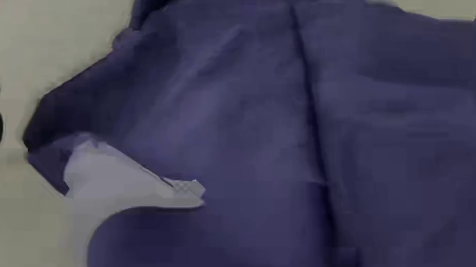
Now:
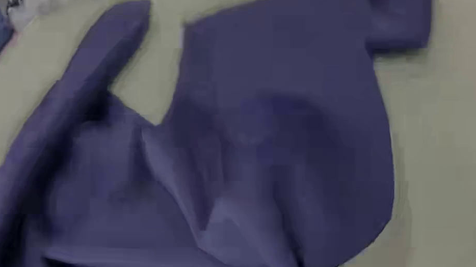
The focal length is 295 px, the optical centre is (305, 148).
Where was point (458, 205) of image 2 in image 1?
out of view
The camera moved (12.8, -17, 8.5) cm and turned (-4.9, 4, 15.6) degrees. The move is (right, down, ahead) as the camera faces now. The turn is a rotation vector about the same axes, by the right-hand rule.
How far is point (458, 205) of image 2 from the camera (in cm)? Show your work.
Same point in image 1: out of view, so can't triangulate
Depth ≈ 17.9 cm
